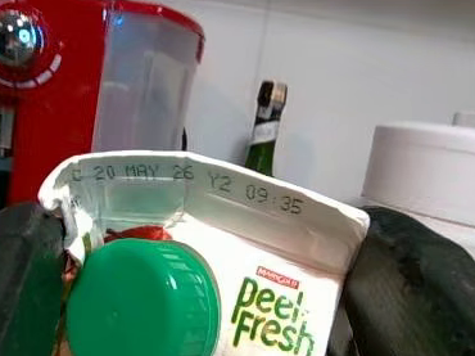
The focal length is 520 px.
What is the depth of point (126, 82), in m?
0.437
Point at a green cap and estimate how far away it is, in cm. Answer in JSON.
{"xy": [141, 315], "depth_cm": 8.2}
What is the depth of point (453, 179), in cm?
40.7
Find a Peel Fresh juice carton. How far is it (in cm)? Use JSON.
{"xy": [265, 305], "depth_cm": 9.2}
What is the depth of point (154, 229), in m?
0.101
